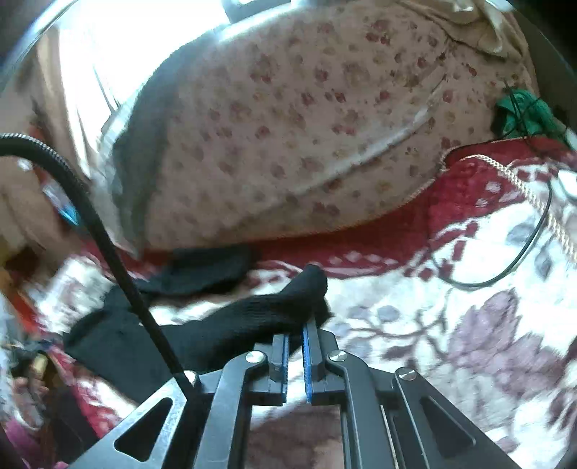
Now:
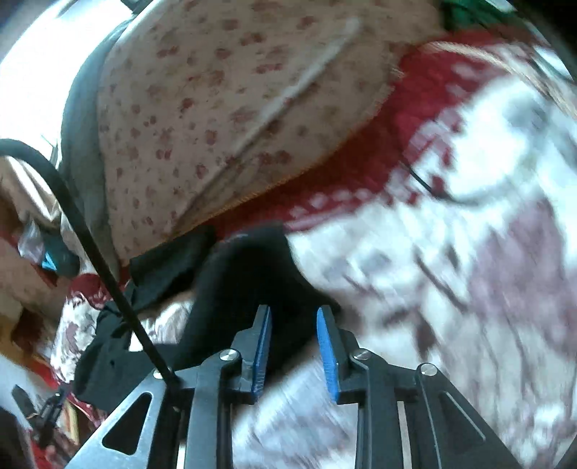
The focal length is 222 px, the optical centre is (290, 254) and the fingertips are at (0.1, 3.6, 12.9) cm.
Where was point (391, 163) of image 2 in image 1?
[418, 244]
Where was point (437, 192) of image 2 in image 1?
[444, 274]
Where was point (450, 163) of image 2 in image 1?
[459, 255]
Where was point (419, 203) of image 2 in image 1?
[429, 278]
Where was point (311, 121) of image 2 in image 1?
[365, 188]
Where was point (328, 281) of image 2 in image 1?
[352, 320]
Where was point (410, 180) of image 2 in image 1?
[427, 260]
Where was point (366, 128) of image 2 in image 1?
[406, 208]
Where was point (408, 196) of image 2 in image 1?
[422, 271]
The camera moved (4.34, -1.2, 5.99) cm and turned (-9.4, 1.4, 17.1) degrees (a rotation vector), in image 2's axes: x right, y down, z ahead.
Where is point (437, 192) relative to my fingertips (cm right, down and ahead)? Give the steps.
Same point in image 1: (444, 274)
Lens distortion: too large to triangulate
Estimated depth ≈ 15.5 cm
Right of the camera ≈ 12.7 cm
Down from the camera ≈ -5.3 cm
From the fingertips = (right, down, depth) - fingertips = (12.7, -5.3, 15.5) - (0.1, 3.6, 12.9) = (12.6, -8.9, 2.6) cm
Between the fingers? no
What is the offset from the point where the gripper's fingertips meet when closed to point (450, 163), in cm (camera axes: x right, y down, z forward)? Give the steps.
Same point in image 1: (459, 255)
Lens distortion: too large to triangulate
Estimated depth ≈ 13.5 cm
Right of the camera ≈ 13.1 cm
Down from the camera ≈ -7.4 cm
From the fingertips = (right, down, depth) - fingertips = (13.1, -7.4, 13.5) - (0.1, 3.6, 12.9) = (13.0, -11.0, 0.6) cm
Between the fingers? no
